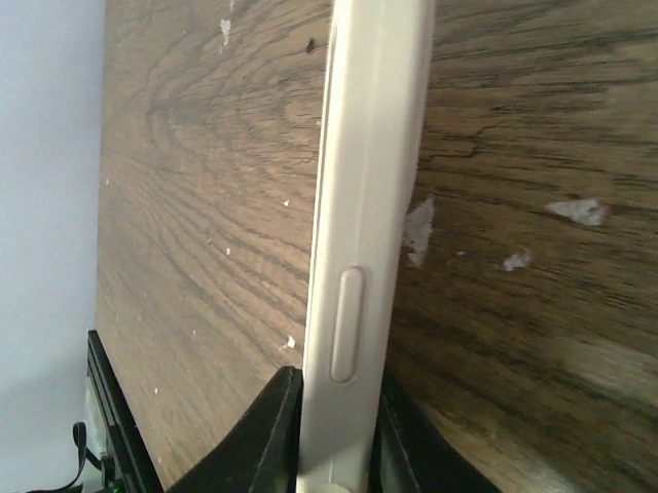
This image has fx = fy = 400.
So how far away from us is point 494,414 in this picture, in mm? Looks like 96 mm.
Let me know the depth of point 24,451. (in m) It's roughly 0.600 m from the lens.
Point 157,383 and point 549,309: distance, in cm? I get 30.9 cm.
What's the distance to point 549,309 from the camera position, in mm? About 86 mm from the camera.
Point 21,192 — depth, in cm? Approximately 50.3 cm.
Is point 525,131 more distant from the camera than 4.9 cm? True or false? True
